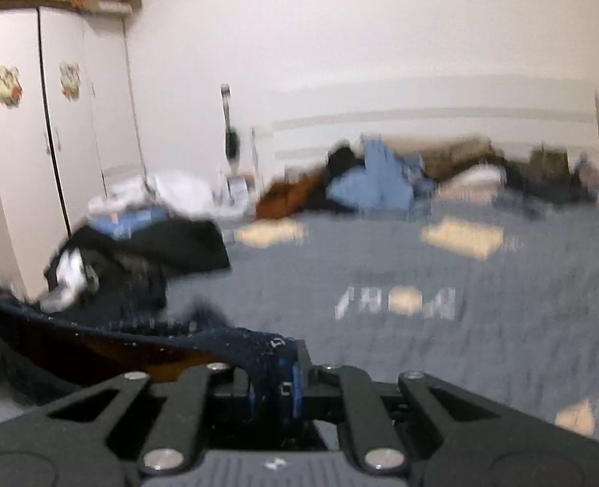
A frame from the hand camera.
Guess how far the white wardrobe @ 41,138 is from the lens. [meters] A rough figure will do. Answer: In this image, the depth of the white wardrobe @ 41,138 is roughly 1.8 metres.
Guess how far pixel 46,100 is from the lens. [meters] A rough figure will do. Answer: In this image, the depth of pixel 46,100 is roughly 1.8 metres.
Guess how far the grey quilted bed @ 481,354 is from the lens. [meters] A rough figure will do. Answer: In this image, the depth of the grey quilted bed @ 481,354 is roughly 0.4 metres.
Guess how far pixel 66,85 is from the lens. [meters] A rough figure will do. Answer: In this image, the depth of pixel 66,85 is roughly 1.9 metres.
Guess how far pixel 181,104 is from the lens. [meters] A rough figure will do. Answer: In this image, the depth of pixel 181,104 is roughly 2.3 metres.
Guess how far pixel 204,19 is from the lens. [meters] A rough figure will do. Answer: In this image, the depth of pixel 204,19 is roughly 2.1 metres.
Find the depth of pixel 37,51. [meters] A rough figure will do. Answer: Looking through the camera, pixel 37,51 is about 1.7 metres away.
